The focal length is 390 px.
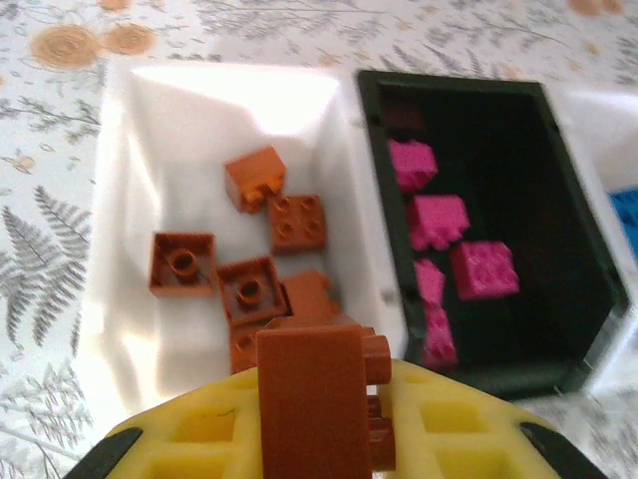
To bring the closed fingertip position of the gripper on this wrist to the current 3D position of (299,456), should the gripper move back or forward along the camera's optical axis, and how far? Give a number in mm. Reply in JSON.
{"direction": "back", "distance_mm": 27}

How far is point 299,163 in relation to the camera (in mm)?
253

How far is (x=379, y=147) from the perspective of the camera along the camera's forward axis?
0.191 metres

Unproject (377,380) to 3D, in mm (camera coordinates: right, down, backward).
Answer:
(11, 27, -76)

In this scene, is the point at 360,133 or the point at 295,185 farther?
the point at 295,185

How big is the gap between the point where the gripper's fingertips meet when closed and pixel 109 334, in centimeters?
9.1

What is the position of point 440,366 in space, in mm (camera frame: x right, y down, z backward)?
(64, 69, -210)

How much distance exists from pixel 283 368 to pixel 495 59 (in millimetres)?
383

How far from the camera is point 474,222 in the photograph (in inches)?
10.89

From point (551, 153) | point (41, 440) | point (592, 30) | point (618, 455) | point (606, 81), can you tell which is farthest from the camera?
point (592, 30)

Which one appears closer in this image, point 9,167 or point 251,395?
point 251,395

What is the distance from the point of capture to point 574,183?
8.27 inches

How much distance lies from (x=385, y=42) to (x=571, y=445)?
343 millimetres

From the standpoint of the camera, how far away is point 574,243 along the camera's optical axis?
0.207m

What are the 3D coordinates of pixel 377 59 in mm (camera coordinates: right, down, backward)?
(46, -152, -324)

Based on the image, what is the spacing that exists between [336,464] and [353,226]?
0.424ft

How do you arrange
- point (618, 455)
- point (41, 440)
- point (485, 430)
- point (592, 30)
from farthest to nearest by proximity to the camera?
1. point (592, 30)
2. point (618, 455)
3. point (41, 440)
4. point (485, 430)

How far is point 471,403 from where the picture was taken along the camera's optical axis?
7.0cm

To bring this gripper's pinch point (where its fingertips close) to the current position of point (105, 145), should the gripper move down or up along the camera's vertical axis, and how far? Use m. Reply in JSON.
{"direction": "up", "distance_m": 0.075}

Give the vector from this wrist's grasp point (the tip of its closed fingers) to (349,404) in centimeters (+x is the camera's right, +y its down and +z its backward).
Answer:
(0.3, -0.5, 2.5)

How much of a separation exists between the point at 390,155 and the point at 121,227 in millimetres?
125

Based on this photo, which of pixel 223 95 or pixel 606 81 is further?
pixel 606 81

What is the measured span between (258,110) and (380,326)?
13.1 cm

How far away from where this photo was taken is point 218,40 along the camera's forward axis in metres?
0.297

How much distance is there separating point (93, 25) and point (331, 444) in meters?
0.331

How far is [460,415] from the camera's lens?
2.78 inches

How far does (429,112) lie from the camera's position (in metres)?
0.232
